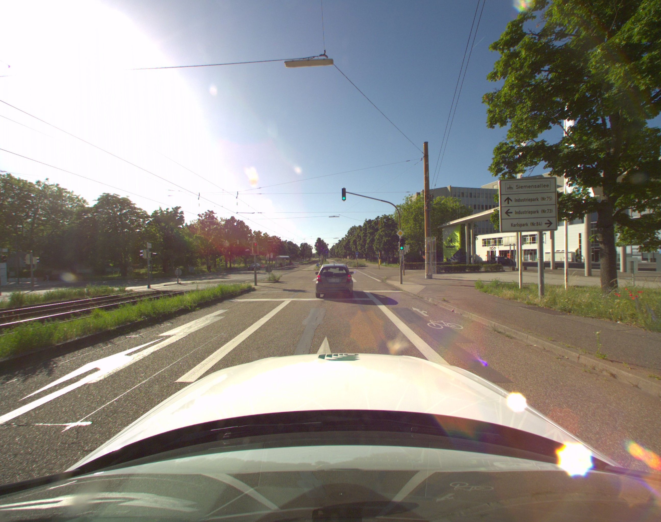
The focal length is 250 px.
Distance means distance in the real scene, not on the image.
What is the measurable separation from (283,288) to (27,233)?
167ft

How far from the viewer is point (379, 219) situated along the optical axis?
65.9m

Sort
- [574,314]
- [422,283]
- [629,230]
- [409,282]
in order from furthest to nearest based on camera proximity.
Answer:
[409,282]
[422,283]
[629,230]
[574,314]

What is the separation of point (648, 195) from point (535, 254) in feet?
217

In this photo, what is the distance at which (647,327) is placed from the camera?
5055mm

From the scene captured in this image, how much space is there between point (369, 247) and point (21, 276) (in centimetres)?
6193

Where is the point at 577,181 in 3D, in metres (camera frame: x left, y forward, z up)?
(-9.23, 9.43, 2.93)

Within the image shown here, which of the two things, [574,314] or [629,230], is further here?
[629,230]

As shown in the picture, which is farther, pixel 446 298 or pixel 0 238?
pixel 0 238

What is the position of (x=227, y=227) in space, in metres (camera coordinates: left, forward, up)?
(29.51, 67.86, 8.68)

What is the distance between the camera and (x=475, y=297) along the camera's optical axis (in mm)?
9838

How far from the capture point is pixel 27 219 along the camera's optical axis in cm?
3761

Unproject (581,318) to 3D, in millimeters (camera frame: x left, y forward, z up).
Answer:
(-6063, 6088, -1432)

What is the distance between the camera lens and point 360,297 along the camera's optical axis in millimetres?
11118

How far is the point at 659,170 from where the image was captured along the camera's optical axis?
7664 mm

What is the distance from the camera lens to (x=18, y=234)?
4038 cm

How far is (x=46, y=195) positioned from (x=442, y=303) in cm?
6323

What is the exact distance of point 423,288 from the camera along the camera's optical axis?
46.7 ft

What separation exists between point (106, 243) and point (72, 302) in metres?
30.1

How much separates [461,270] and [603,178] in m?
22.3

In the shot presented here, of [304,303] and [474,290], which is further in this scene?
[474,290]

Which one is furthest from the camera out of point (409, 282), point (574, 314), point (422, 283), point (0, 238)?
point (0, 238)

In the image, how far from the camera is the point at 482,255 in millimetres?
76602
